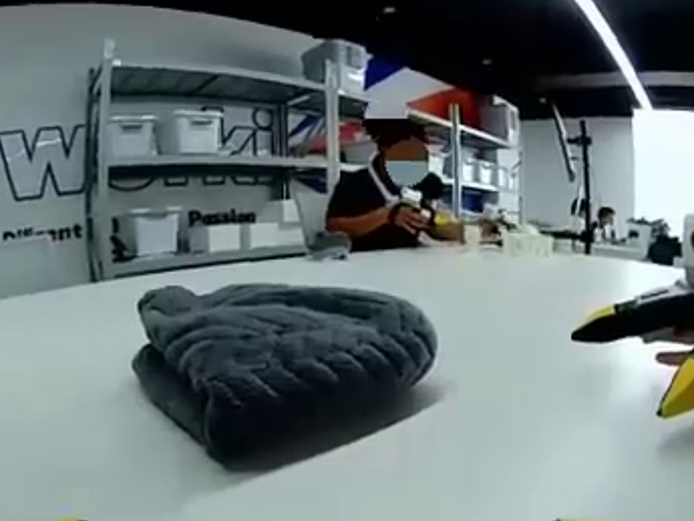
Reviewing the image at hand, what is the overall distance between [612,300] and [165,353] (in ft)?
2.48

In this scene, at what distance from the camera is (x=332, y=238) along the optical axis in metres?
1.36

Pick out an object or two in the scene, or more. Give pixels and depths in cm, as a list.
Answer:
- person [399, 198]: 173.8 cm
- white round table [507, 451]: 21.3 cm
- grey towel [286, 363]: 22.7 cm

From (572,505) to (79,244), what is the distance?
3.09 metres

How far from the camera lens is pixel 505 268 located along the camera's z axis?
1147 mm

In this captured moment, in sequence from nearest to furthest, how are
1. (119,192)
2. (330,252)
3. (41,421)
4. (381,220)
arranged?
(41,421) → (330,252) → (381,220) → (119,192)

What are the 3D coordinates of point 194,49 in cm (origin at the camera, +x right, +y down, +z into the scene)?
(-122.4, -180.4, 306.7)

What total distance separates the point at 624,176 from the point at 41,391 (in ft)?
22.05

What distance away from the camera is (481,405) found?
279mm

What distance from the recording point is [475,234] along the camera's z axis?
5.590 ft

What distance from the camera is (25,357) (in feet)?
1.26

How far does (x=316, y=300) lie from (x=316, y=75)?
143.14 inches

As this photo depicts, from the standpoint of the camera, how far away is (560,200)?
17.814 feet

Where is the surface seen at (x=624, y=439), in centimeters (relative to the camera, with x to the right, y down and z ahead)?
(18.0, 10.5, 21.1)

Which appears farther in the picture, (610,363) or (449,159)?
(449,159)

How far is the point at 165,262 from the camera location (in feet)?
7.75

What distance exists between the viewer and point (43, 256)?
2331mm

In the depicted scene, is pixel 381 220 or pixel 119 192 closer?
pixel 381 220
